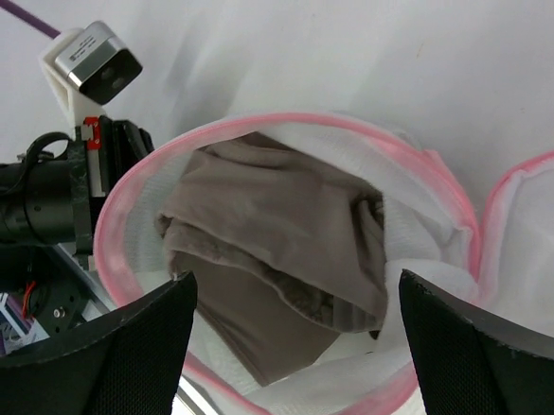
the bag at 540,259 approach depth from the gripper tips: 41mm
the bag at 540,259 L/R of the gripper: right
